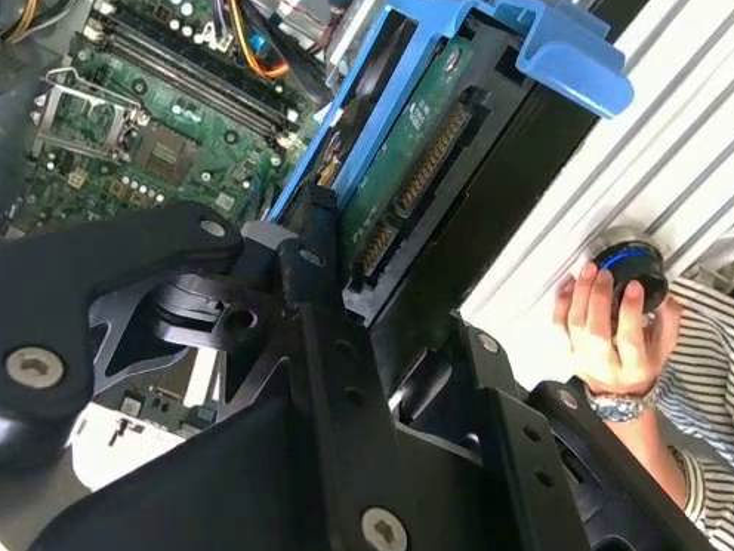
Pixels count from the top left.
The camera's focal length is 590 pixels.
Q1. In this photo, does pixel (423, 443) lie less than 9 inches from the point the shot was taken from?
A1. Yes.

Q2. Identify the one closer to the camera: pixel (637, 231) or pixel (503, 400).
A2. Pixel (503, 400).

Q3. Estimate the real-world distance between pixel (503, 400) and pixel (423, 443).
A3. About 0.7 inches.

